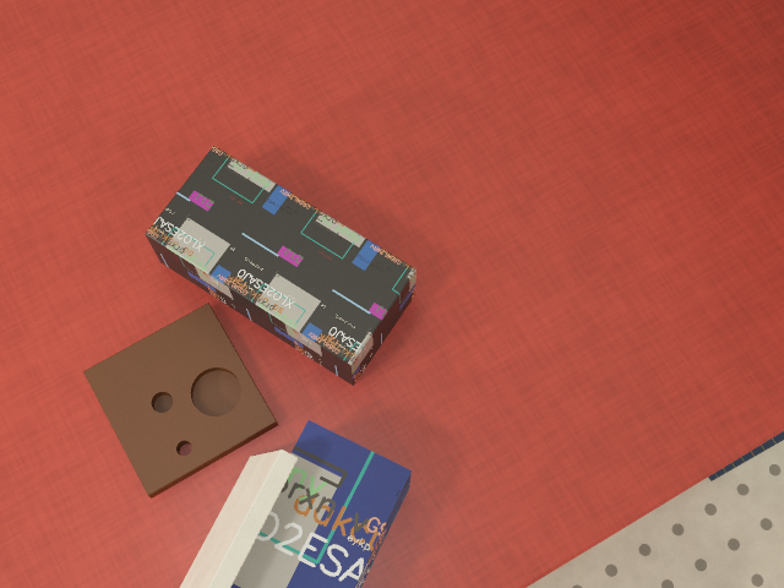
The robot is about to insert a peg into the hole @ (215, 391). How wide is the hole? 1 inch
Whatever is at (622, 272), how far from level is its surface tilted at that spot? 0 degrees
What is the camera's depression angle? 71 degrees
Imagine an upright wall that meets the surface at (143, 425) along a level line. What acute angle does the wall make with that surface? 90 degrees
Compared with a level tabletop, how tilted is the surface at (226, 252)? 0 degrees
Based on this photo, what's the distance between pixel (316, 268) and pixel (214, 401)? 4 inches
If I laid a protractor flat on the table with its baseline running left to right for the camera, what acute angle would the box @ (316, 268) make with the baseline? 33 degrees
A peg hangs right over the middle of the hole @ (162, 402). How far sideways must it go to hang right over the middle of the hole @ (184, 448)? 1 inch
